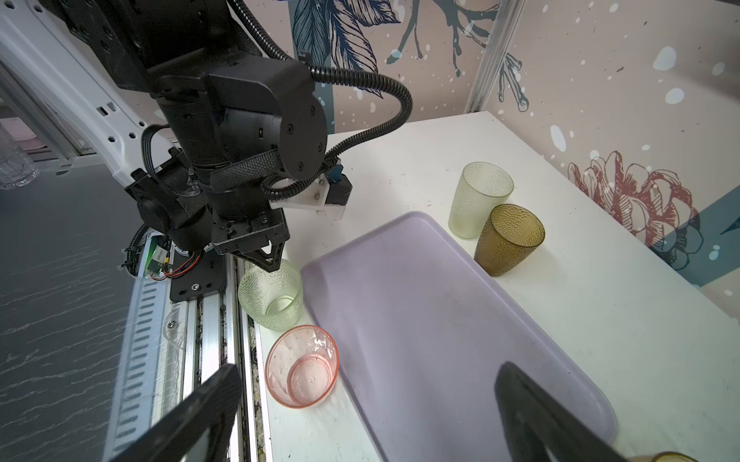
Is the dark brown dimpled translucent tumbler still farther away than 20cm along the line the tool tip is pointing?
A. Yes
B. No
A
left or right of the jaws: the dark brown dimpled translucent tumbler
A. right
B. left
A
